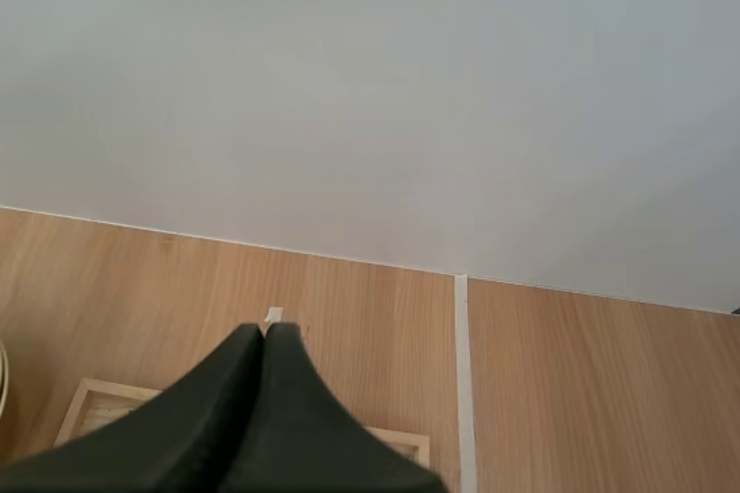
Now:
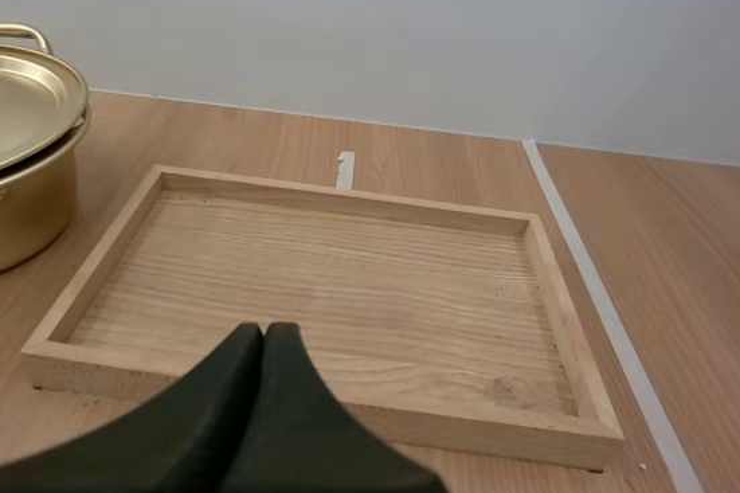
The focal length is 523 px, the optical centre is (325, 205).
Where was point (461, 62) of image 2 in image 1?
[391, 219]
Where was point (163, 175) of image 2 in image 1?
[89, 392]
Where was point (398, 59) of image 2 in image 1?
[327, 213]
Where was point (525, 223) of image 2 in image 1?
[417, 441]
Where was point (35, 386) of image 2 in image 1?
out of view
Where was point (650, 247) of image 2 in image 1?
[537, 439]
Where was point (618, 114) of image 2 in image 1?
[549, 261]
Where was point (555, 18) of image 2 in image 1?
[485, 198]
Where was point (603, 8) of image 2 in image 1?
[536, 195]
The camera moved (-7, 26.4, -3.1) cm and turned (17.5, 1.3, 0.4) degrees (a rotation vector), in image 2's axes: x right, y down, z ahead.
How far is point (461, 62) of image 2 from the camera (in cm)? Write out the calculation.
In image 1: (391, 219)
Lens distortion: small
Corrected for the turn = (391, 219) rotated by (-17.5, -1.3, -0.4) degrees = (383, 385)
Parallax in y = 385 − 62 = 323 px
Pixels from centre = 385 − 205 = 180 px
Depth = (focal length × move down − pixels from centre × move ahead) / parallax = (523 × 26.4 − 180 × (-3.1)) / 323 = (13807.2 − (-558)) / 323 = 14365.2 / 323 = 44.5 cm
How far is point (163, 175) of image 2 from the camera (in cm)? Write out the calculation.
In image 1: (89, 392)
Lens distortion: small
Corrected for the turn = (89, 392) rotated by (-17.5, -1.3, -0.4) degrees = (32, 608)
Parallax in y = 608 − 175 = 433 px
Pixels from centre = 608 − 205 = 403 px
Depth = (focal length × move down − pixels from centre × move ahead) / parallax = (523 × 26.4 − 403 × (-3.1)) / 433 = (13807.2 − (-1249.3)) / 433 = 15056.5 / 433 = 34.8 cm
